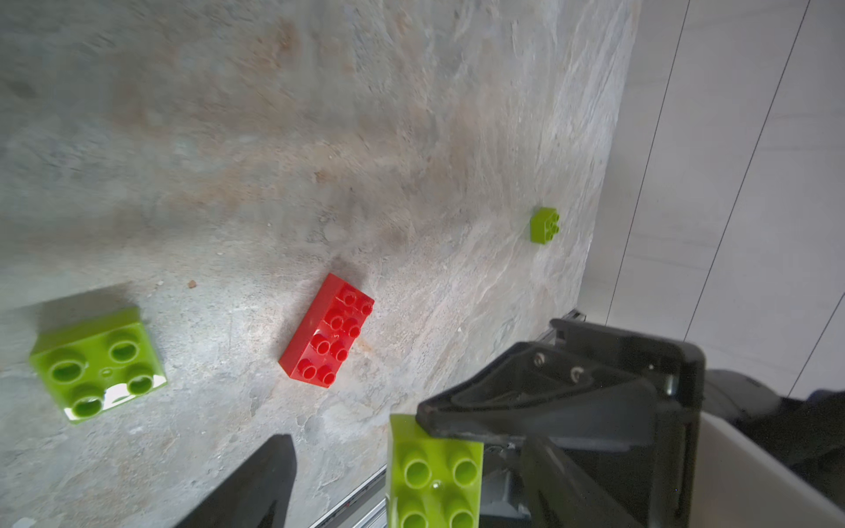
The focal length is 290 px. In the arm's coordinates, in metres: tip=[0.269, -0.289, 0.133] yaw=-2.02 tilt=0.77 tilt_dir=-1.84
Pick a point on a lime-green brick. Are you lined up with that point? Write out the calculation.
Lime-green brick: at (434, 474)
Where the gripper would land if lowered straight down: (397, 432)
Gap right in the image ≈ 0.007 m
Gap up in the image ≈ -0.014 m
Image right, in the arm's axes = (cos(yaw), sin(yaw)) = (cos(-2.02), sin(-2.02)) = (-0.434, -0.901)
Image up, in the arm's axes = (-sin(yaw), cos(yaw)) = (0.901, -0.434)
Move = gap right · image right + gap up · image up = 0.007 · (-0.434, -0.901) + (-0.014) · (0.901, -0.434) = (-0.016, 0.000) m
Target = tip + move = (0.269, -0.289) + (-0.016, 0.000) = (0.253, -0.289) m
Distance to move = √((-0.016)² + 0.000²) = 0.016 m
Lined up (within 0.02 m)? 0.016 < 0.02, so yes
